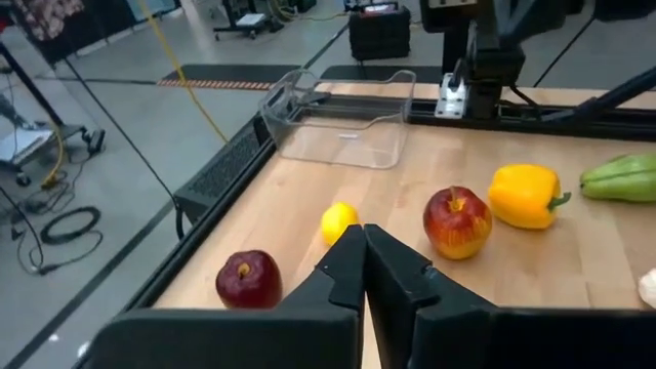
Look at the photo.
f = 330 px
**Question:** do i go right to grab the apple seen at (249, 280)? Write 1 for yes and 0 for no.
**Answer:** 0

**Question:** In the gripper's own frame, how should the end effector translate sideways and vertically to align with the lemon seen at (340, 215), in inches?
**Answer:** right 0.1 inches and down 5.0 inches

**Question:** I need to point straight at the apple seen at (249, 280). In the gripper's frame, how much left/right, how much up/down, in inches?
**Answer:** left 3.7 inches and down 5.9 inches

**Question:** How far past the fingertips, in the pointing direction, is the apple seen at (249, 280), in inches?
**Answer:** about 7.5 inches

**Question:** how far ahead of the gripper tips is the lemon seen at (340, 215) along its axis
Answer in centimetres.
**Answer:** about 30.1 centimetres

